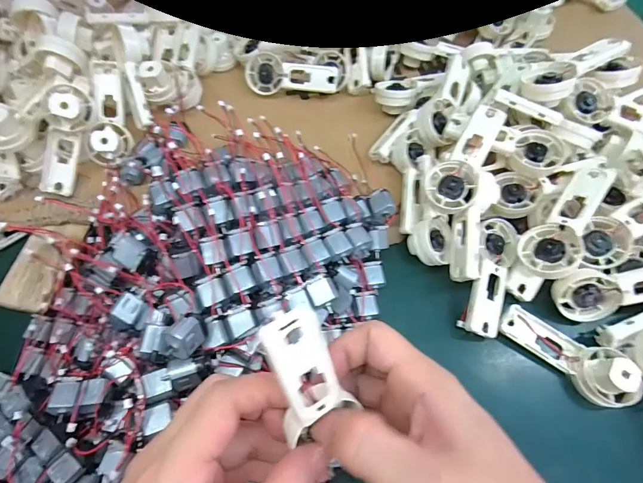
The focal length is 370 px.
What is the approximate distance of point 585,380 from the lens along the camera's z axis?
27.5 cm

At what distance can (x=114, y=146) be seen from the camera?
313mm

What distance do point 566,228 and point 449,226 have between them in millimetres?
82

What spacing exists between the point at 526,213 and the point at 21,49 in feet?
1.657

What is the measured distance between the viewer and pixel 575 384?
282 millimetres

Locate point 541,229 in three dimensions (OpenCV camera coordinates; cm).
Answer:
(16.8, -0.9, 29.7)

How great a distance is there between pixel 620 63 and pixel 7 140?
1.730ft

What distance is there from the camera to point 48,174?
1.008 feet

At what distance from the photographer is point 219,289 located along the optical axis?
0.238 m

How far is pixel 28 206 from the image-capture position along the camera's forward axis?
319 mm

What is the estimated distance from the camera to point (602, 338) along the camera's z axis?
290 mm

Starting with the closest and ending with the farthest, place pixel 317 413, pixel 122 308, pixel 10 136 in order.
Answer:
1. pixel 317 413
2. pixel 122 308
3. pixel 10 136

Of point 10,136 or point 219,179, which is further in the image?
point 10,136

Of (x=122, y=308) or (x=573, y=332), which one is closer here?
(x=122, y=308)

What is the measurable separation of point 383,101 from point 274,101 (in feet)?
0.376

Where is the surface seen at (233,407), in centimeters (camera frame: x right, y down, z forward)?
(-3.9, 7.2, 15.7)

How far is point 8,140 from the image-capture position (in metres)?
0.292

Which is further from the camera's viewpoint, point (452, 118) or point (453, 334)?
point (452, 118)

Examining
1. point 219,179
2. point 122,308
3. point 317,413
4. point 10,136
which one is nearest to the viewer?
point 317,413

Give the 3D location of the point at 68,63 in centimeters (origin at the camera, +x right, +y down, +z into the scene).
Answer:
(-22.6, -15.9, 31.3)

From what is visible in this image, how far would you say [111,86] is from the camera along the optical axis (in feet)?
1.078

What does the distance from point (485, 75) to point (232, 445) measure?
39.4 cm

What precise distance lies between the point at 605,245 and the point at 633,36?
0.326 metres
